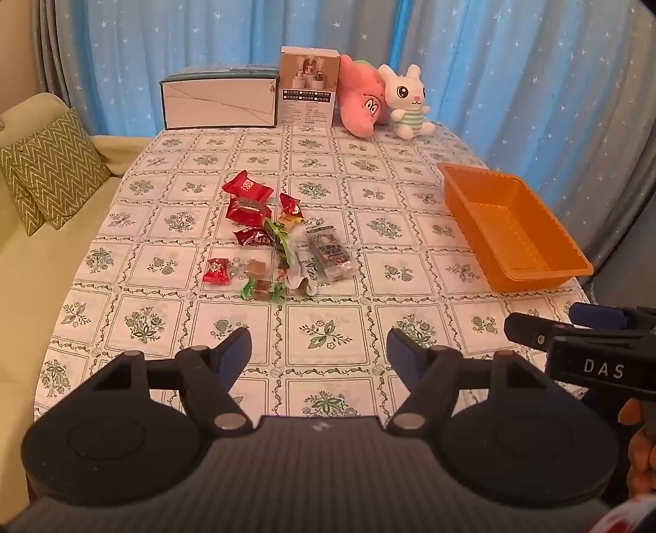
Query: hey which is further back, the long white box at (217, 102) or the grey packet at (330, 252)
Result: Between the long white box at (217, 102) and the grey packet at (330, 252), the more distant from the lens is the long white box.
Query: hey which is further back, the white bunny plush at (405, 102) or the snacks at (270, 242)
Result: Between the white bunny plush at (405, 102) and the snacks at (270, 242), the more distant from the lens is the white bunny plush.
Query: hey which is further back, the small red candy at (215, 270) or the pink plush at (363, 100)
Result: Between the small red candy at (215, 270) and the pink plush at (363, 100), the more distant from the lens is the pink plush.
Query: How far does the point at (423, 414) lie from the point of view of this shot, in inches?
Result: From the viewpoint of this photo, the point at (423, 414) is 2.4 in away.
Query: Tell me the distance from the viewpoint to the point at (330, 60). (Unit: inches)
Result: From the lens, the point at (330, 60) is about 23.1 in away.
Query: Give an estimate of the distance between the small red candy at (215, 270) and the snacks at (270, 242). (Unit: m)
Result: The straight-line distance between the small red candy at (215, 270) and the snacks at (270, 242) is 0.087 m.
